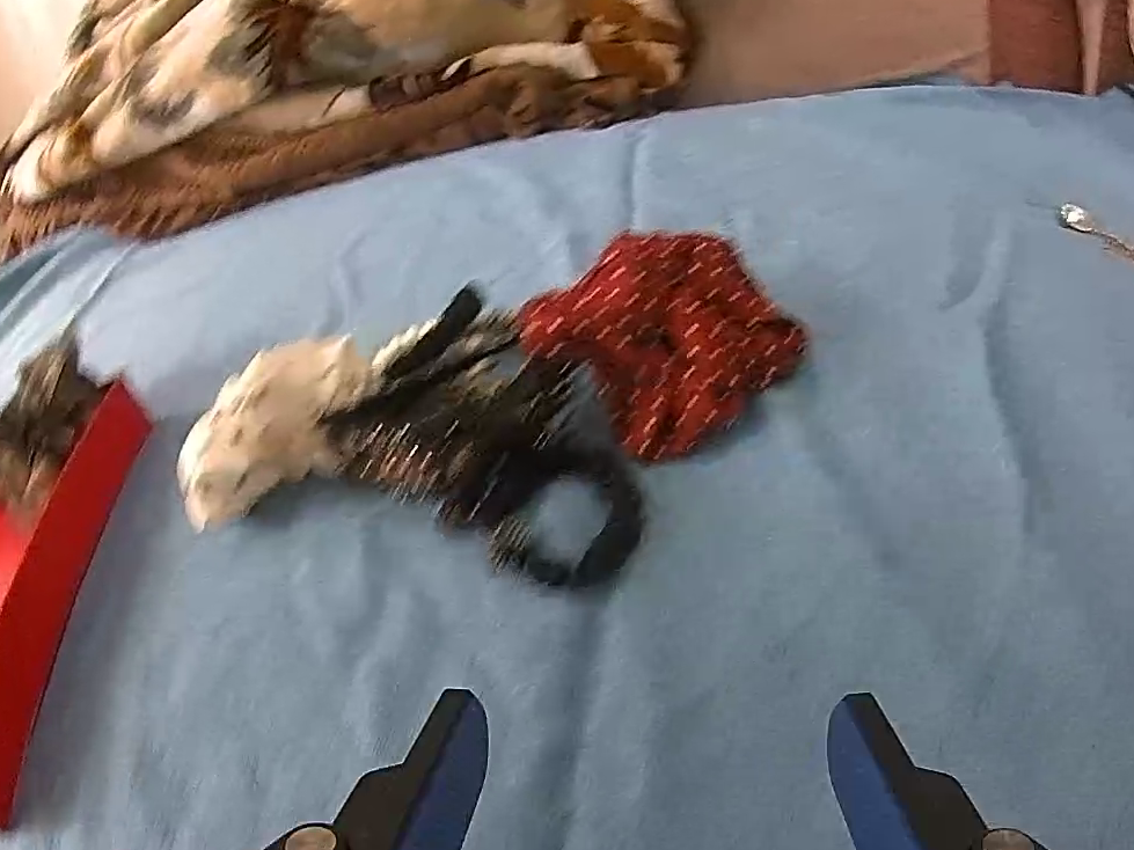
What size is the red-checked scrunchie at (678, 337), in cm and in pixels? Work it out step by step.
Real size: about 7.4 cm
Opposite edges: (596, 260), (734, 418)
Apparent size = sqrt((734 - 596)^2 + (418 - 260)^2) = 210 px
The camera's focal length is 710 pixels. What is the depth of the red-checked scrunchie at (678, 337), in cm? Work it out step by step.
Distance = focal length * real size / apparent size = 710 * 7.4 / 210 = 25.0 cm
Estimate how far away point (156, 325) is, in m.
0.39
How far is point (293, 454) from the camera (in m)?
0.25
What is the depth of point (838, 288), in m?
0.30
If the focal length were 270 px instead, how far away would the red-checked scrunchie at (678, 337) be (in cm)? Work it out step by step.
Distance = focal length * real size / apparent size = 270 * 7.4 / 210 = 9.5 cm
